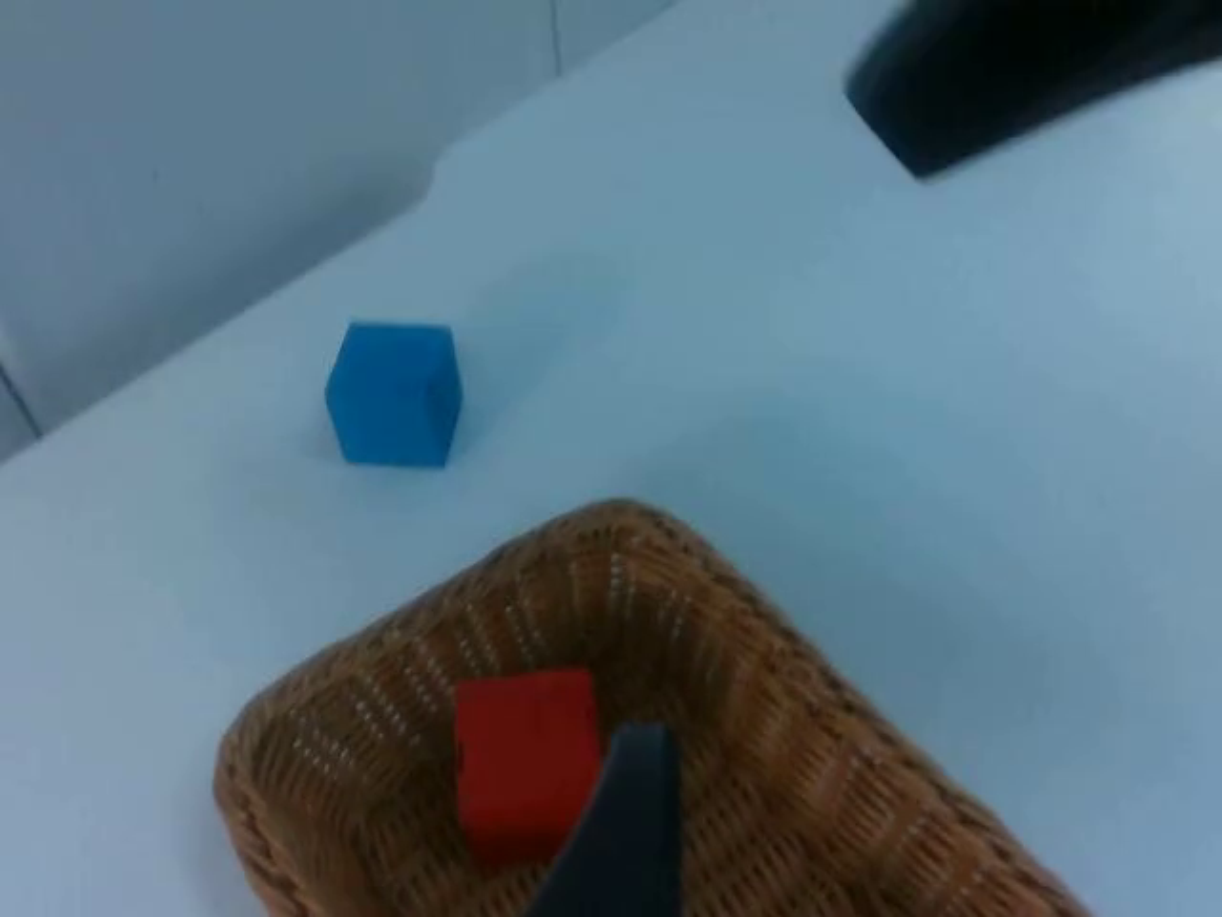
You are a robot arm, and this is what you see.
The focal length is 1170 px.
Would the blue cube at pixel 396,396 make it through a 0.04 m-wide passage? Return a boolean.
false

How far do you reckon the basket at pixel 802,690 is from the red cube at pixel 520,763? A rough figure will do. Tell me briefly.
Roughly 0.10 m in a straight line.

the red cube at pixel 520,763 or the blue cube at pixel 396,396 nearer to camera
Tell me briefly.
The red cube is nearer the lens.

